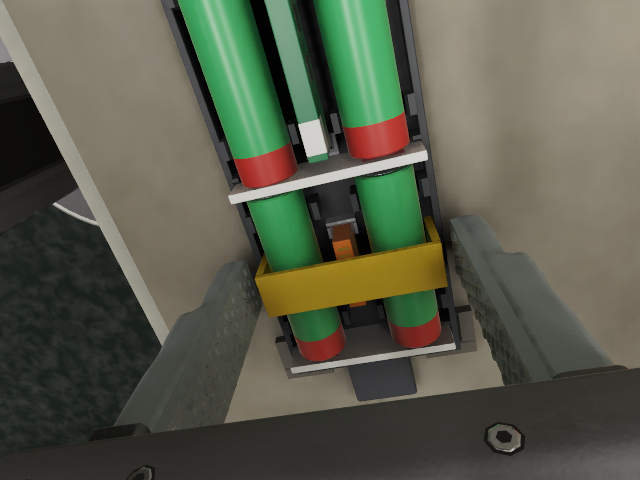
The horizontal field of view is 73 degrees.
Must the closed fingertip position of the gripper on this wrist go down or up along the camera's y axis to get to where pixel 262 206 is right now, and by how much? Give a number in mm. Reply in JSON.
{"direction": "up", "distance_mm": 19}

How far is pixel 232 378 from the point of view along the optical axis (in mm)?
123

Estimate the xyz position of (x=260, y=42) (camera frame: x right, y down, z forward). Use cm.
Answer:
(-1.6, -5.5, 12.0)

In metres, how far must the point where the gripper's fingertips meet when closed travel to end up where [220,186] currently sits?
0.053

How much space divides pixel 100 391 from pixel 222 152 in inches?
61.81

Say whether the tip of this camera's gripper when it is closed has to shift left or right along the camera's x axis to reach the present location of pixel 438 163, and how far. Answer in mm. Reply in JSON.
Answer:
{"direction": "right", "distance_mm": 29}

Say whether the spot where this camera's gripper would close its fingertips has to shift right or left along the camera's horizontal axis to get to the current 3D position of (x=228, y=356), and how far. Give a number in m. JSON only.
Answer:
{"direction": "left", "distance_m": 0.036}

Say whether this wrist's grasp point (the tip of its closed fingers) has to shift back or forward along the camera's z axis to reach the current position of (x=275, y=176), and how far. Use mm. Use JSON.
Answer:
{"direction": "back", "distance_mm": 23}

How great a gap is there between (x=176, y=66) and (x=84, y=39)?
1.15 inches

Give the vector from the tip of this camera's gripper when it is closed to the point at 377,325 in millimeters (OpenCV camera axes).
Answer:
(12, 25, 19)

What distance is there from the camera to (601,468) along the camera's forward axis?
0.156 feet

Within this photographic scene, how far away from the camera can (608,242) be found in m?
0.153

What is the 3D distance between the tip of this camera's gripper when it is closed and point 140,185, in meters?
0.080

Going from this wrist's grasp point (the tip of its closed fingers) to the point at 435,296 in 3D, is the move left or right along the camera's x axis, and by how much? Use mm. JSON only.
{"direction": "right", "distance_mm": 30}

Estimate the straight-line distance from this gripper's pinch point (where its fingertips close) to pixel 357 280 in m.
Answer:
0.014

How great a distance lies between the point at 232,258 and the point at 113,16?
0.088 metres

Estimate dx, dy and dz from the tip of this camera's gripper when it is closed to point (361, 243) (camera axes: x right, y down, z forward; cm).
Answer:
(0.5, -0.7, 0.5)

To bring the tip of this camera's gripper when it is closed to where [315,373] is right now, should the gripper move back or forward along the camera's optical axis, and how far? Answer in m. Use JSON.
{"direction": "forward", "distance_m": 0.032}

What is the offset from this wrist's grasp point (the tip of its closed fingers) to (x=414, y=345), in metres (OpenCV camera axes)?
(0.023, 0.029, 0.001)

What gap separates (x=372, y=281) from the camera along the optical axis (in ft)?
0.456
